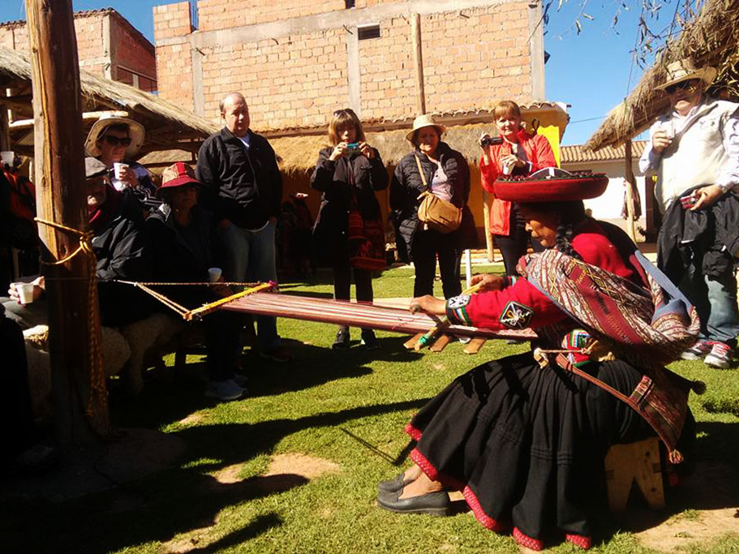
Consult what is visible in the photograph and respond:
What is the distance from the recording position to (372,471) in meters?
3.01

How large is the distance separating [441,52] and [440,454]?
1618 centimetres

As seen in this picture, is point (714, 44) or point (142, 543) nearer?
point (142, 543)

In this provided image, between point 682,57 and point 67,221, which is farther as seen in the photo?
point 682,57

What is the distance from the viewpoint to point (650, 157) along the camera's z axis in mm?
4872

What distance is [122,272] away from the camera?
12.6 feet

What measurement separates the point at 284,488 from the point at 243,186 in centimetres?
247

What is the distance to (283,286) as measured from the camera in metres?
10.7

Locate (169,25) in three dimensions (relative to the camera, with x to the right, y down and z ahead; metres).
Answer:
(-6.15, -7.75, 19.80)

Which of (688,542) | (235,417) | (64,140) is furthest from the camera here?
(235,417)

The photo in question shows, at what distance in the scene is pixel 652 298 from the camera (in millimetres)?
2452

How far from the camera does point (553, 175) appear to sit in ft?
8.04

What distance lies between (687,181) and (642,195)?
2614cm

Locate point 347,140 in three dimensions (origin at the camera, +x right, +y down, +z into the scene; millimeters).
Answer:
(-179, -1110, 5259)

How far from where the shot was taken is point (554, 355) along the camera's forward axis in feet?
8.22

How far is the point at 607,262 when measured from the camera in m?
2.46

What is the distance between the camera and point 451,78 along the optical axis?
56.0 feet

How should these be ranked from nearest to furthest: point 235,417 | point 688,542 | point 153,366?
point 688,542
point 235,417
point 153,366

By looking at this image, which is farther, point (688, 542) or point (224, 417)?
point (224, 417)

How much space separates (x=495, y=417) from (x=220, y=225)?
2823 mm

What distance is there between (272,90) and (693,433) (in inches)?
679

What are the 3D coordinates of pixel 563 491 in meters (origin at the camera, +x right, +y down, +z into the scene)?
(0.71, 0.78, 2.36)

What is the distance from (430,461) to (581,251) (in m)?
1.01
